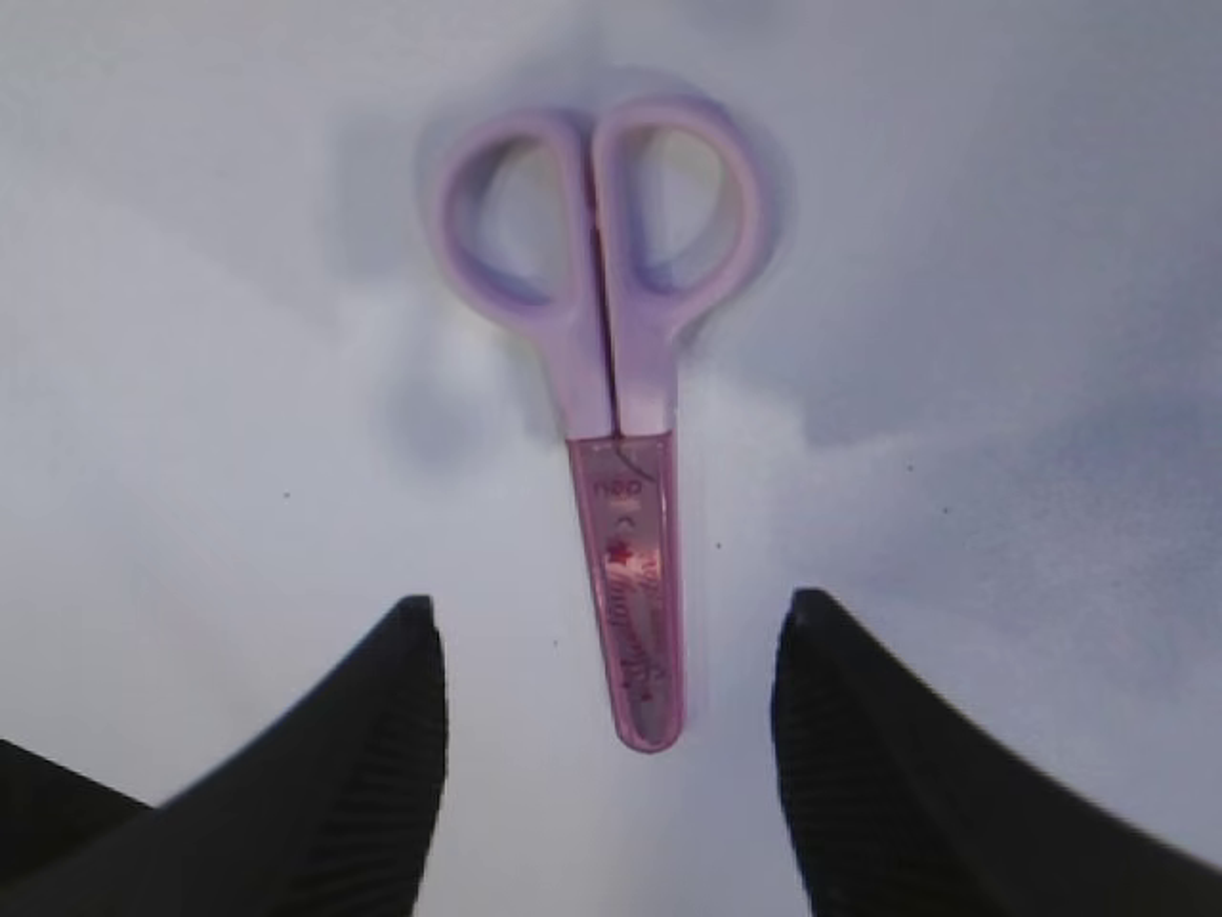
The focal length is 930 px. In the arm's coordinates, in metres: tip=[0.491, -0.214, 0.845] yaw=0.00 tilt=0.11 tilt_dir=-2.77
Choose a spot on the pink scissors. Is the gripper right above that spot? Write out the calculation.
Pink scissors: pixel (606, 402)
Where the gripper would land: (626, 453)
Offset right in the picture: about -0.003 m
Offset up in the picture: about 0.009 m
Picture right, in the arm's axes = (cos(yaw), sin(yaw)) = (cos(0.00), sin(0.00)) = (1.000, 0.000)
Picture up, in the arm's axes = (-sin(yaw), cos(yaw)) = (0.000, 1.000)
Move = offset right * picture right + offset up * picture up = -0.003 * (1.000, 0.000) + 0.009 * (0.000, 1.000) = (-0.003, 0.009) m
Goal = tip + move = (0.491, -0.214) + (-0.003, 0.009) = (0.488, -0.205) m
Length of the move = sqrt((-0.003)^2 + 0.009^2) = 0.009 m
Lined up (within 0.02 m)? 0.009 < 0.02, so yes
